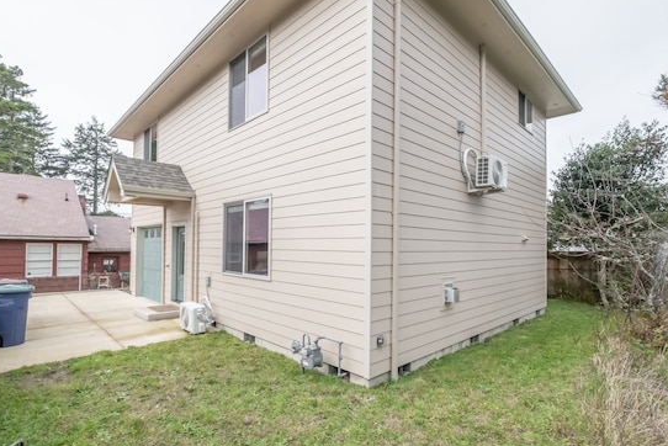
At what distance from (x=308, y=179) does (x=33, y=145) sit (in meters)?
25.5

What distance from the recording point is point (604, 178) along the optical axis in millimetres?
5769

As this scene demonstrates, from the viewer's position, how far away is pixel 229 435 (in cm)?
258

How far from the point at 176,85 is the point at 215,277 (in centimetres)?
415

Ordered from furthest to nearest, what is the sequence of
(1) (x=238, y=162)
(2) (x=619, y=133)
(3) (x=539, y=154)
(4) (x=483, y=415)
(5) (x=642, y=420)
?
1. (2) (x=619, y=133)
2. (3) (x=539, y=154)
3. (1) (x=238, y=162)
4. (4) (x=483, y=415)
5. (5) (x=642, y=420)

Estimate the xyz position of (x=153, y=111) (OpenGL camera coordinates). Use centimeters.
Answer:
(-458, 280, -843)

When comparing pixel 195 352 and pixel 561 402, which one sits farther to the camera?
pixel 195 352

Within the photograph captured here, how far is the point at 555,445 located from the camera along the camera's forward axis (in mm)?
2479

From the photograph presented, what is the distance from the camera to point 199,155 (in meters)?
6.86

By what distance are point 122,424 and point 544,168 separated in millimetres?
9286

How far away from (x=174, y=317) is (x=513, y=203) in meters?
7.30

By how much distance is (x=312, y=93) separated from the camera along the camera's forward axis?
4355 mm

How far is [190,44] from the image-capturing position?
5.69 meters

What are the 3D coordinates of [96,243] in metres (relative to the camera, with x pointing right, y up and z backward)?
(-11.68, -1.02, -15.99)

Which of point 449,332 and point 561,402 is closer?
point 561,402

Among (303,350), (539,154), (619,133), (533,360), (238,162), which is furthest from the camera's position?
(619,133)

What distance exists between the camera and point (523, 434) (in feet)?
8.71

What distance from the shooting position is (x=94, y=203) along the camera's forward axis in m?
28.7

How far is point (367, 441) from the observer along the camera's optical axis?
2.53 metres

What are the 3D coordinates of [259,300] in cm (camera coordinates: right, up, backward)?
(-114, -118, -497)

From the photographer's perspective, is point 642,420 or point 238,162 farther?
point 238,162

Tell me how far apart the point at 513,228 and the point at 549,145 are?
4.18 meters

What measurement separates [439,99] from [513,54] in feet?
8.11
